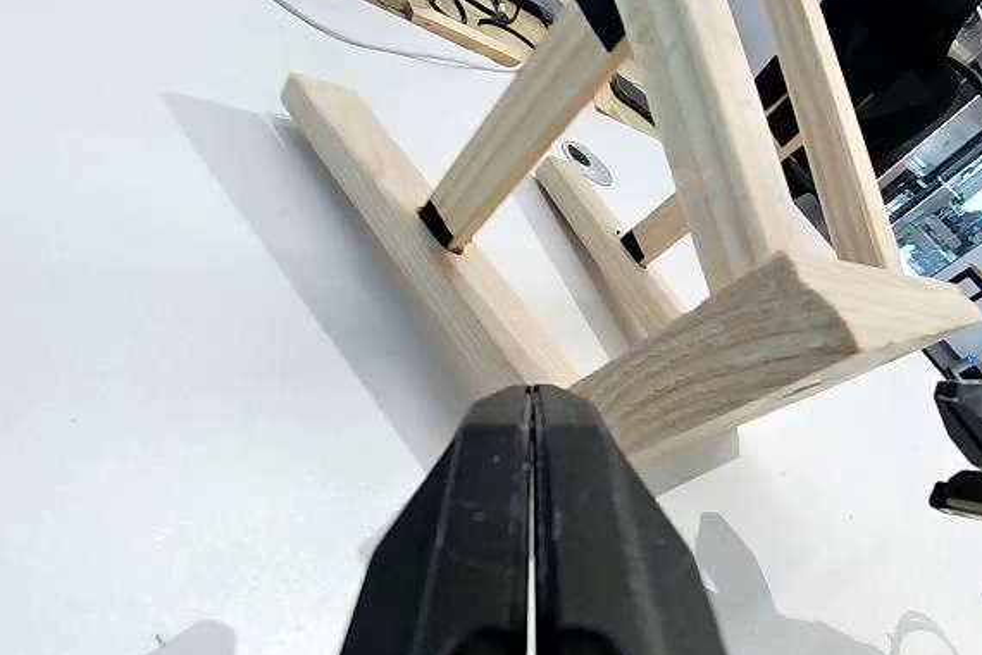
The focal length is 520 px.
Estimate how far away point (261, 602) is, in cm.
14.5
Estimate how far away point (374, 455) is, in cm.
19.0
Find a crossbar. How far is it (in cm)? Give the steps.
Position in the image: (512, 130)
Edge pixels: (503, 91), (563, 135)
Span in the image = √((563 − 503)² + (135 − 91)²) = 74 px
Real span ≈ 3.0 cm
Depth = focal length × real span ÷ span in the image = 520 × 3.0 ÷ 74 = 21.1 cm
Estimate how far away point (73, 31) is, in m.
0.23
